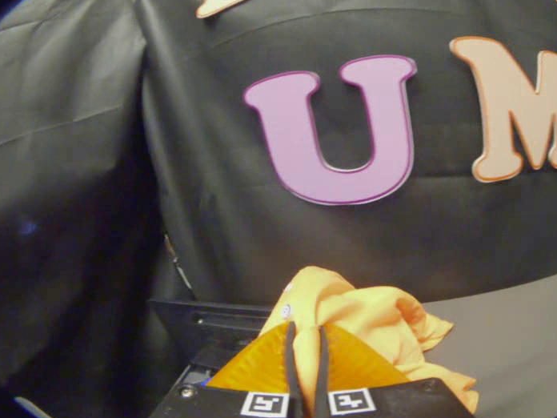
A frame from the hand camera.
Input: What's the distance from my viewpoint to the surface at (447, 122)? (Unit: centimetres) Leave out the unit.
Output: 34.6
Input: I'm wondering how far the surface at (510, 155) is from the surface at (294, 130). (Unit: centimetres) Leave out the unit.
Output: 39.9
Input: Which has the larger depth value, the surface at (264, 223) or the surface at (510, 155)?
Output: surface at (264, 223)
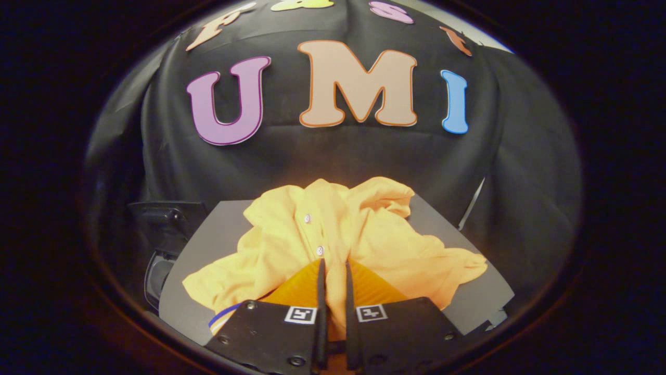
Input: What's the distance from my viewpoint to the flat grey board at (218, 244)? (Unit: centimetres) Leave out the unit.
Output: 17.6
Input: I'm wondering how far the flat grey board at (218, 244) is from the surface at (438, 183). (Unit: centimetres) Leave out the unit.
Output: 63.7
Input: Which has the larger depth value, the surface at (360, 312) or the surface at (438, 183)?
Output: surface at (438, 183)
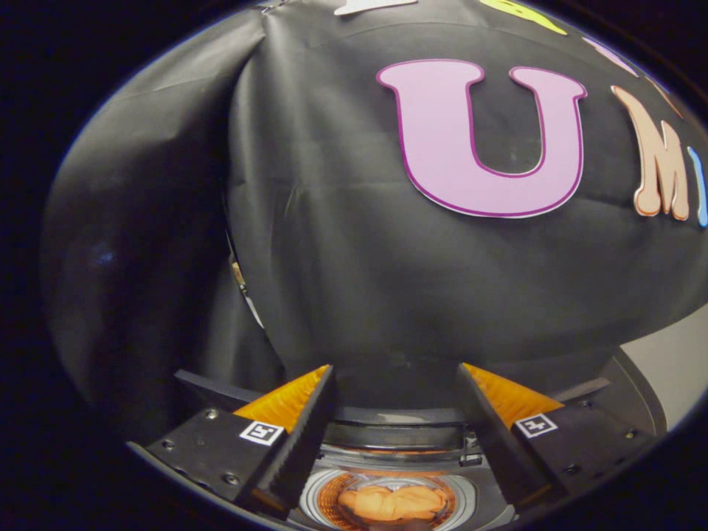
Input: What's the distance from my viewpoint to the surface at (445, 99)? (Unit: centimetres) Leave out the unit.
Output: 21.6
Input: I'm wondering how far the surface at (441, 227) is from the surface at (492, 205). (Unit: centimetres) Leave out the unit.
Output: 7.4
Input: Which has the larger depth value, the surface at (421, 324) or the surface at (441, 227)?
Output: surface at (421, 324)
